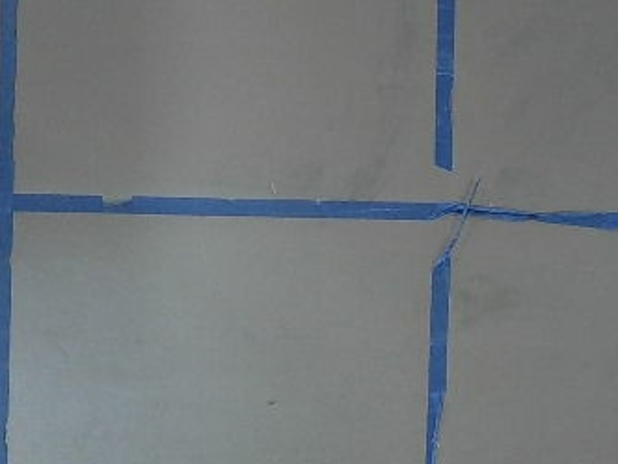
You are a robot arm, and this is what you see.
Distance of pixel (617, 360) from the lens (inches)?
About 19.0 in.

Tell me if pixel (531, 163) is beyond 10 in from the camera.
yep

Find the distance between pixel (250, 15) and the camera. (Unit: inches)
I'd say 18.9 in.

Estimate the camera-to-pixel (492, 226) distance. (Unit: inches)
Approximately 18.9 in.

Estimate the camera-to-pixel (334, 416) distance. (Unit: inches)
Estimated at 19.4 in.

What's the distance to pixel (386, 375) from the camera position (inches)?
Somewhere near 19.3 in.

